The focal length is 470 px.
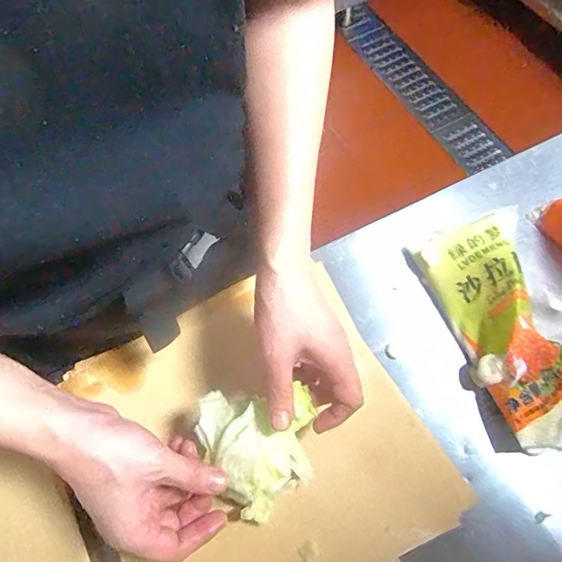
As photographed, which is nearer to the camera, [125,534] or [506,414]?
[125,534]

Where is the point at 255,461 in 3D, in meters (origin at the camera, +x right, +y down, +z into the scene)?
(-0.022, 0.154, 0.398)

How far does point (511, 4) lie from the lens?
1.868 meters

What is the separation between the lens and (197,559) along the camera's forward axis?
0.430 metres

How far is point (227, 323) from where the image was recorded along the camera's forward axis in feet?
1.736

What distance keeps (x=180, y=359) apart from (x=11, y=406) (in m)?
0.198

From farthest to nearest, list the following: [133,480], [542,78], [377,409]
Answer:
[542,78] → [377,409] → [133,480]

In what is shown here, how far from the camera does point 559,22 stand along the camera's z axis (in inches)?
65.89

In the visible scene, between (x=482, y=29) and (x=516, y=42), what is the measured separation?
170 millimetres

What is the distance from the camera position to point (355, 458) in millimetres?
465

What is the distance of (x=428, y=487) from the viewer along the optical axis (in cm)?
44.1

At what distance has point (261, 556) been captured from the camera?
0.431 metres

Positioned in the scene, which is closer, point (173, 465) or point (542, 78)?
point (173, 465)

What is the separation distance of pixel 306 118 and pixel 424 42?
1988mm

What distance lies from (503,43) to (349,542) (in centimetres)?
188.2

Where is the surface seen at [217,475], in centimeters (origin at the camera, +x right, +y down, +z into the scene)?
(-5.1, 15.7, 37.7)

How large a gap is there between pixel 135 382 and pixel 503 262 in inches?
16.29

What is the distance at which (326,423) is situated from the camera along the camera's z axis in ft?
1.359

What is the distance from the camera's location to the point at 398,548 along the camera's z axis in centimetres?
42.3

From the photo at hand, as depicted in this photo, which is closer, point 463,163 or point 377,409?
point 377,409

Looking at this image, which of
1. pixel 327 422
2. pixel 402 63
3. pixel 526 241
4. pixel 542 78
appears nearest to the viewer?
pixel 327 422

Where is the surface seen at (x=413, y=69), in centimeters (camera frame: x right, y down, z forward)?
(51.9, -83.1, 182.3)

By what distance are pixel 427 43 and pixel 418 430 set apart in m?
2.041
